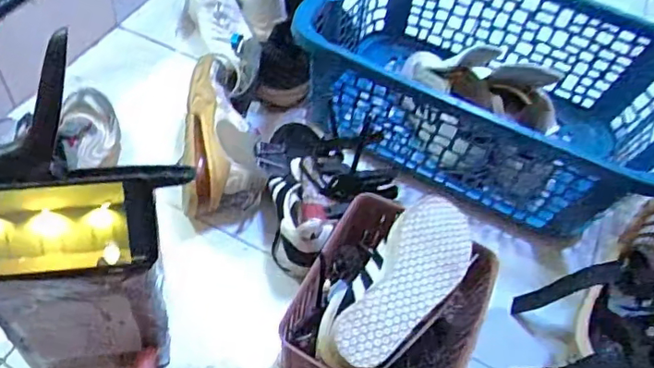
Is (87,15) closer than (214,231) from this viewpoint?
No

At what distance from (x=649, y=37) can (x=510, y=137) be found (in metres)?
0.304

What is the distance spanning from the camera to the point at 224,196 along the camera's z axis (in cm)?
71.7

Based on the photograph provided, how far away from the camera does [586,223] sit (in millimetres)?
813

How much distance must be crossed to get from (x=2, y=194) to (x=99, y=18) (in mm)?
649

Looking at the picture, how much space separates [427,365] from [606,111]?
1.821 feet

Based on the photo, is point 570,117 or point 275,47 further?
point 570,117

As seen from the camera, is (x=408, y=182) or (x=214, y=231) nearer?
(x=214, y=231)

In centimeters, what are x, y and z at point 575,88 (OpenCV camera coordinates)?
(40.3, -15.6, 98.7)

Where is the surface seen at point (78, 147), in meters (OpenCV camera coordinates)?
(-0.336, -0.050, 0.692)

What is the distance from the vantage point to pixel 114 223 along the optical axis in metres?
0.421

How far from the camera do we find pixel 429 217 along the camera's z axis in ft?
2.128

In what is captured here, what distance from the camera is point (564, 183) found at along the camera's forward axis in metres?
0.751

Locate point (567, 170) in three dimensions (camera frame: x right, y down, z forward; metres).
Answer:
(0.295, -0.015, 0.739)

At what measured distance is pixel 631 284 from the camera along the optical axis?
78.8 cm

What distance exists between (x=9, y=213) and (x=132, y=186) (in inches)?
3.91

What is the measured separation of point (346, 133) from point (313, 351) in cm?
36.6

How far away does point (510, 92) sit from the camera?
0.906 metres

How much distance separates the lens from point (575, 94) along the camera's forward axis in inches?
38.98

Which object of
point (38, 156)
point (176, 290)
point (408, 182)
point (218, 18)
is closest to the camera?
point (38, 156)

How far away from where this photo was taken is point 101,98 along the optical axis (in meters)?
0.790

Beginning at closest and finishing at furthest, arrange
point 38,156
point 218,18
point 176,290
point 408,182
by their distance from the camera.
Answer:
point 38,156 → point 176,290 → point 408,182 → point 218,18

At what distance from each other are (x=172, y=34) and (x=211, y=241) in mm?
466
